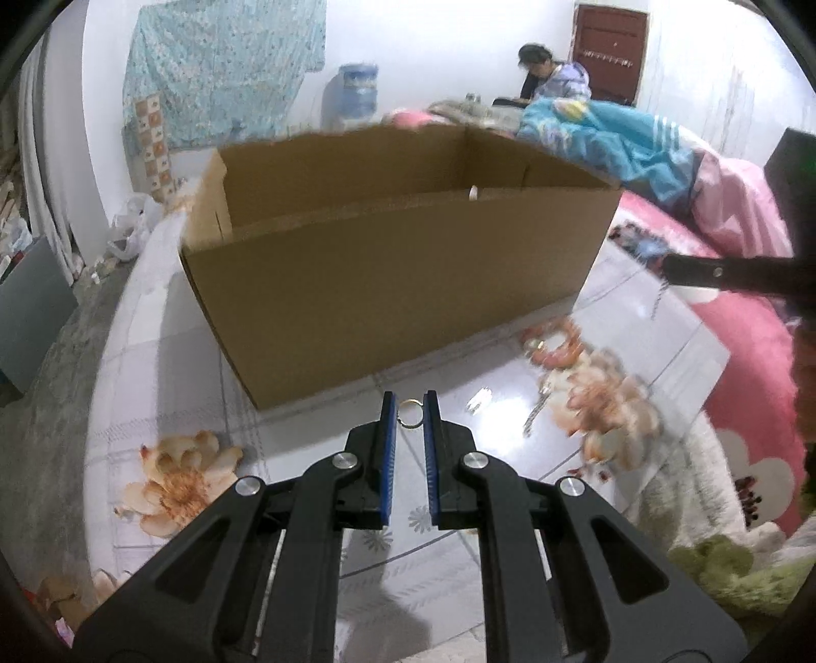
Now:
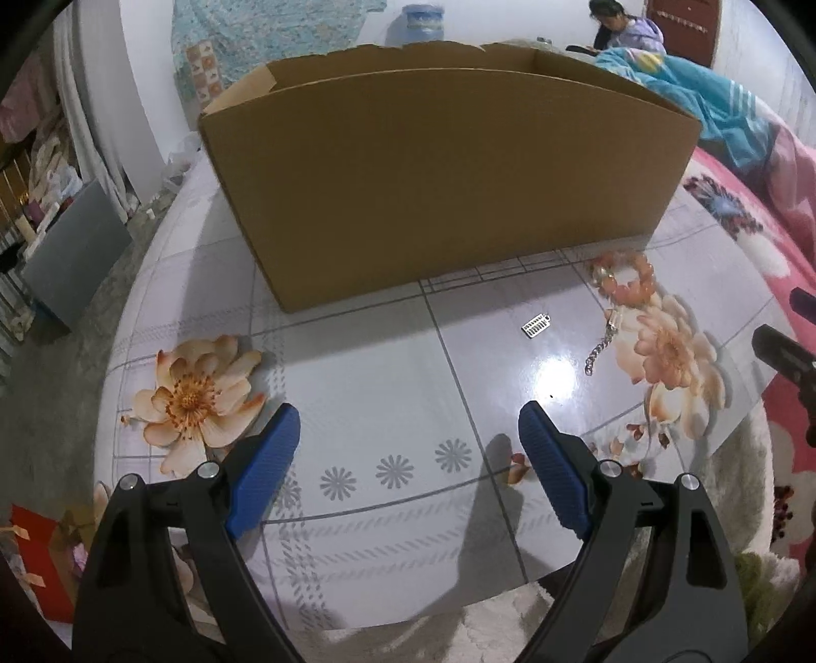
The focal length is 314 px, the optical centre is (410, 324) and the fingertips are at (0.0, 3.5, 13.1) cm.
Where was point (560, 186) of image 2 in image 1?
[492, 280]
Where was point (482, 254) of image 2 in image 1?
[425, 343]
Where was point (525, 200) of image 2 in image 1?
[462, 297]
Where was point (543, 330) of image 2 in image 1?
[484, 405]
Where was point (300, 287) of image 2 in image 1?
[271, 390]
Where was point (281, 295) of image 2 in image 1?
[255, 396]
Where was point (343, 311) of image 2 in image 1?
[310, 406]
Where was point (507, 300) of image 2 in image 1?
[450, 383]
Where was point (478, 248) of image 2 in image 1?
[422, 341]
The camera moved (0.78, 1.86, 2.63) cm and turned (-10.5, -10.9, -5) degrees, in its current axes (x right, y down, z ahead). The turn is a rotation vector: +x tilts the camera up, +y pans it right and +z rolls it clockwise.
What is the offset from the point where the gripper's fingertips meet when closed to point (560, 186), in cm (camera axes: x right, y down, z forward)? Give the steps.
Same point in image 1: (492, 280)
Lens distortion: too large to triangulate
Depth ≈ 13.9 cm
Right of the camera ≈ 7.8 cm
Down from the camera ≈ -7.2 cm
From the fingertips = (right, down, depth) - fingertips = (7.8, -7.2, 13.9) - (0.0, 3.5, 13.1) = (7.8, -10.7, 0.8) cm
Between the fingers? no
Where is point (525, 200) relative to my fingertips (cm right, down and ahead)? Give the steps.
Same point in image 1: (462, 297)
Lens distortion: too large to triangulate
Depth ≈ 14.3 cm
Right of the camera ≈ 5.9 cm
Down from the camera ≈ -6.3 cm
From the fingertips = (right, down, depth) - fingertips = (5.9, -6.3, 14.3) - (0.0, 3.5, 13.1) = (5.9, -9.8, 1.2) cm
Between the fingers? no
